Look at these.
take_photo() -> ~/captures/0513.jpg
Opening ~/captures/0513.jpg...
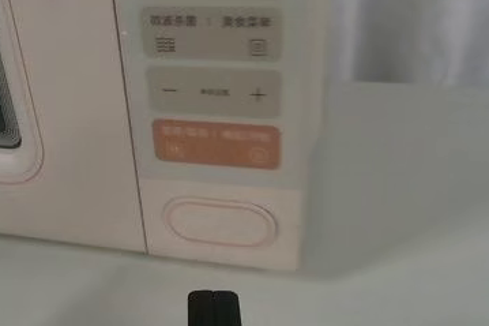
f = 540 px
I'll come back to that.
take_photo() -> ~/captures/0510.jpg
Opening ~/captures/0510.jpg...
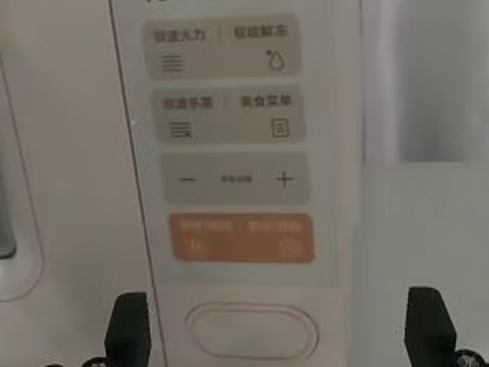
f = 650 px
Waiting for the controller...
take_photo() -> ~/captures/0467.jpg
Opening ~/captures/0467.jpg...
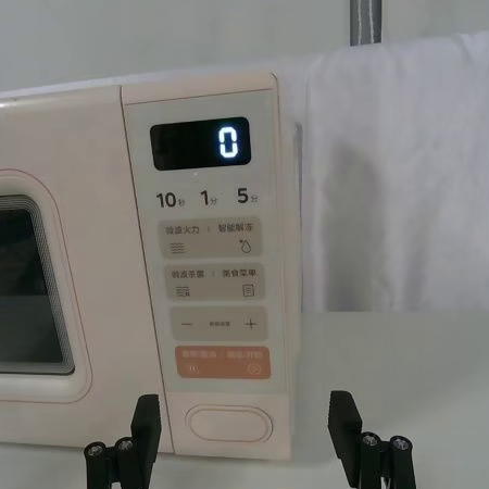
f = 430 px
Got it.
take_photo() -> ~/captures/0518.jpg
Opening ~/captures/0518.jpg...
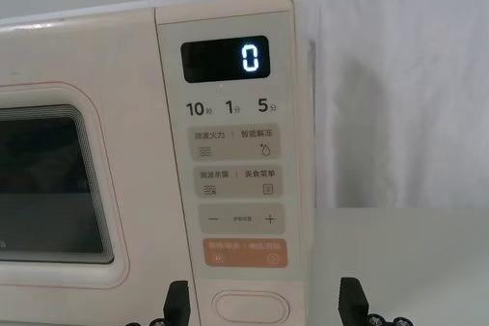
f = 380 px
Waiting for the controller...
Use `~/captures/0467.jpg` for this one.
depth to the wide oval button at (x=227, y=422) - 276 millimeters
